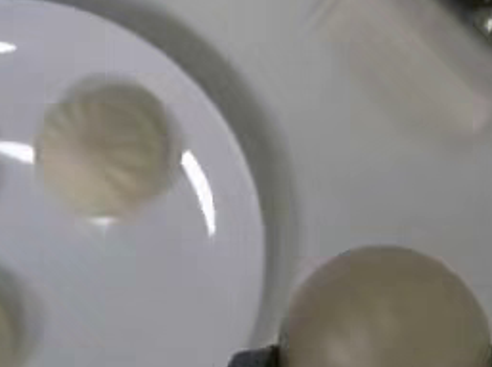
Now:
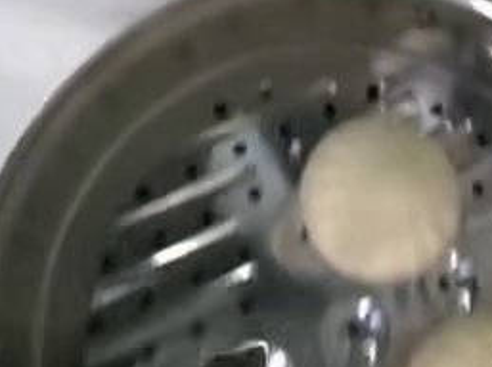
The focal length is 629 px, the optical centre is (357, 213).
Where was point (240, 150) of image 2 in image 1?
out of view
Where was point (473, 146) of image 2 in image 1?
out of view
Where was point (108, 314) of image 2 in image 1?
out of view
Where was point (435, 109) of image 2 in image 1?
out of view
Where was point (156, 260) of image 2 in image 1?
out of view
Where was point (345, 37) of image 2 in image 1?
out of view
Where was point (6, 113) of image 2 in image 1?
out of view
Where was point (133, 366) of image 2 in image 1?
out of view
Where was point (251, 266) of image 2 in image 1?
out of view
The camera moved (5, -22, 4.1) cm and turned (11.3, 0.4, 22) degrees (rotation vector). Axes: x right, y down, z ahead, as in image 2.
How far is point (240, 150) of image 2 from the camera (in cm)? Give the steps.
Same point in image 1: out of view, so can't triangulate
Depth ≈ 30.7 cm
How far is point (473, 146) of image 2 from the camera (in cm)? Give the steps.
Same point in image 1: out of view, so can't triangulate
Depth ≈ 32.2 cm
